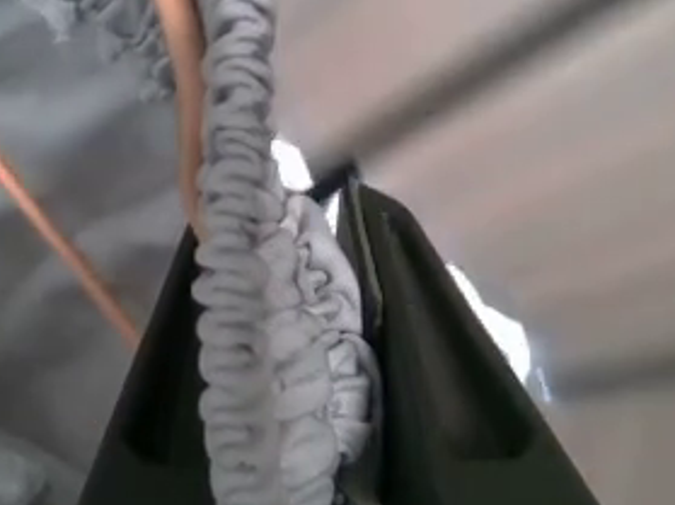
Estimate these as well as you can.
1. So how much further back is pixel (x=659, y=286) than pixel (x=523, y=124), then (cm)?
22 cm
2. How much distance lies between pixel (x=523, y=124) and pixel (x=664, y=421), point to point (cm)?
61 cm
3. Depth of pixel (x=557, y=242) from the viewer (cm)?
148 cm
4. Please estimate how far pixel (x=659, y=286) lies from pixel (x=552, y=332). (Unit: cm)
25 cm
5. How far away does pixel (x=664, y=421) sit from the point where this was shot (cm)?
149 cm
